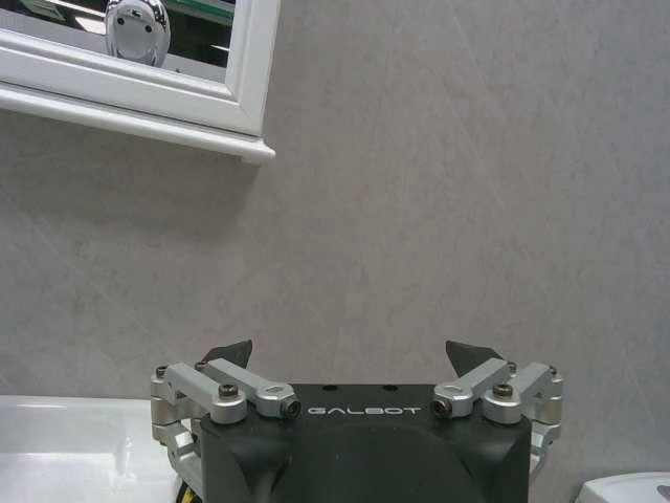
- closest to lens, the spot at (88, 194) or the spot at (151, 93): the spot at (151, 93)
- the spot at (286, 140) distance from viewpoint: 56.7 cm
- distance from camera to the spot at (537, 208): 68.8 cm
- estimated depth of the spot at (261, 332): 60.1 cm
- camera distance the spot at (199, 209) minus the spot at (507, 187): -11.8 cm
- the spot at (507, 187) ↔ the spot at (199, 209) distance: 48.9 cm
